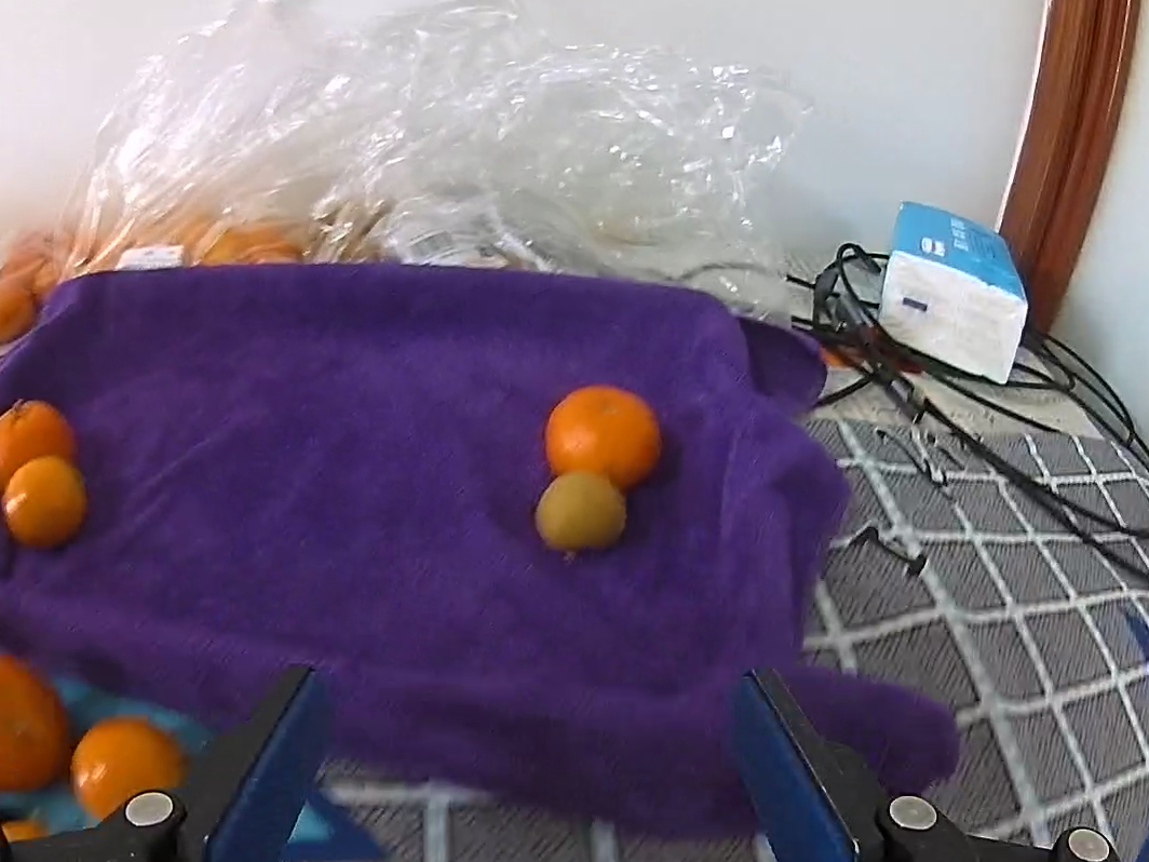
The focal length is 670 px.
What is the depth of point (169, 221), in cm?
33.1
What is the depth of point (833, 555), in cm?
21.9
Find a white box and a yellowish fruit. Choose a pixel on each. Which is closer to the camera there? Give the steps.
White box: at (951, 285), depth ~ 29.9 cm
Yellowish fruit: at (579, 510), depth ~ 20.5 cm
Compare the depths: 20.5 < 29.9
Closer: yellowish fruit
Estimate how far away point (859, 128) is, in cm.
37.8
